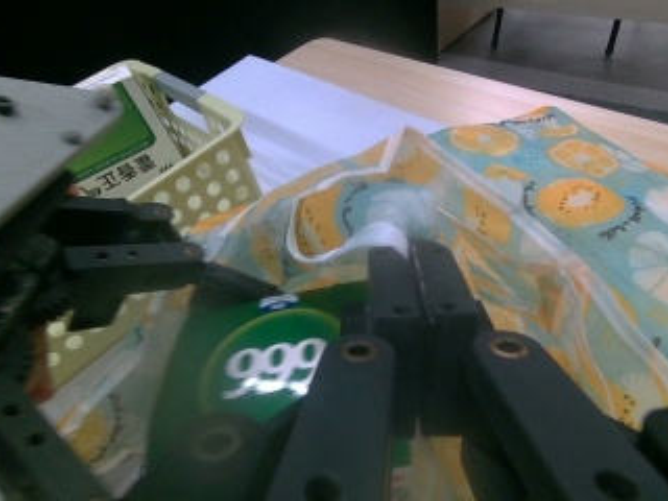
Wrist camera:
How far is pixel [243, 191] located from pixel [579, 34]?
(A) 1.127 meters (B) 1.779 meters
(B) 1.779 meters
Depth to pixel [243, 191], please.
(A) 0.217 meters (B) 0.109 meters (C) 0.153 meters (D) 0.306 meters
(D) 0.306 meters
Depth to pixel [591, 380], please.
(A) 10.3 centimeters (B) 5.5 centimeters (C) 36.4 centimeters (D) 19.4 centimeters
(D) 19.4 centimeters
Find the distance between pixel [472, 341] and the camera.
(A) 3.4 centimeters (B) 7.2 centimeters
(B) 7.2 centimeters
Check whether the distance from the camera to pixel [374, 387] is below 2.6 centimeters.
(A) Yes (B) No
(B) No
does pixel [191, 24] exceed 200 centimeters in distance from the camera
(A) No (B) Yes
(A) No
